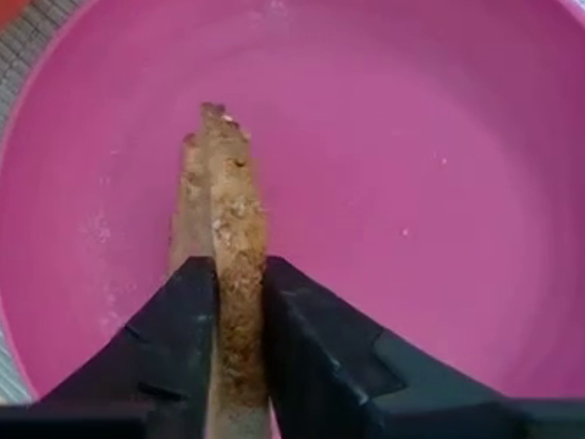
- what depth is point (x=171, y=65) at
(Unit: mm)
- 180 mm
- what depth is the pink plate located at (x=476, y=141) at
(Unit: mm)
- 186 mm
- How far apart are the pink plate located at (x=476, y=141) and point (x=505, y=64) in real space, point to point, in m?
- 0.024 m
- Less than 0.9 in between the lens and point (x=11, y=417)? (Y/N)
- N
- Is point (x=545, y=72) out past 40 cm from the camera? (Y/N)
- N
